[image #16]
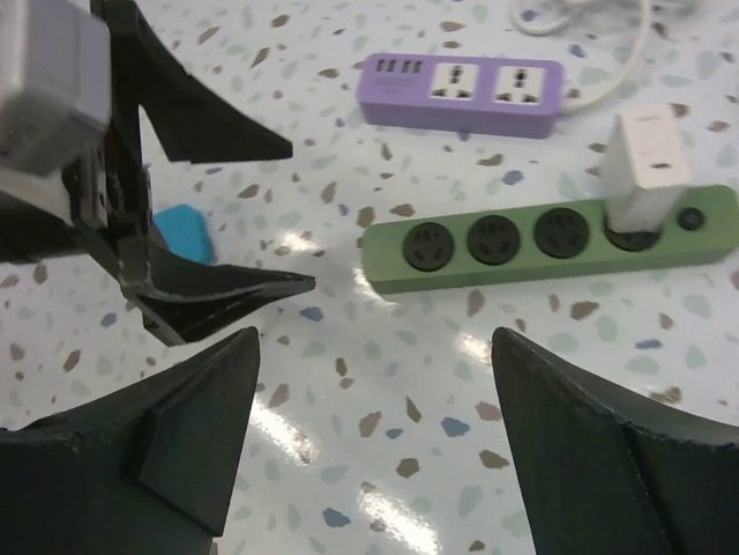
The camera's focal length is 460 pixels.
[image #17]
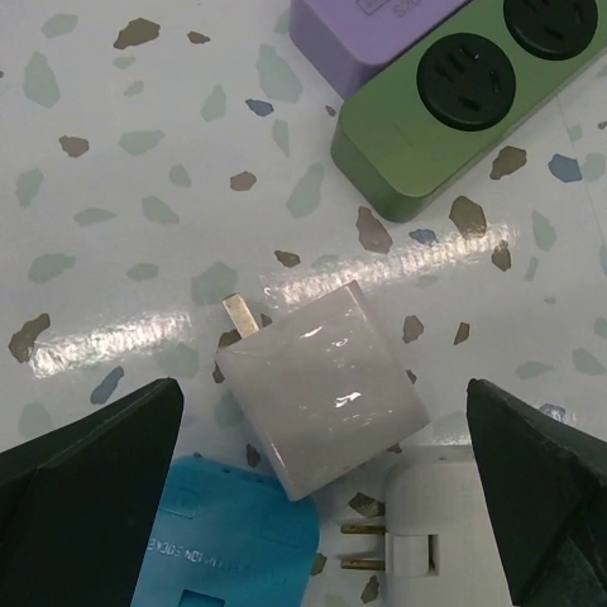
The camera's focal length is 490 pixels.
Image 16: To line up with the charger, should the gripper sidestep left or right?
right
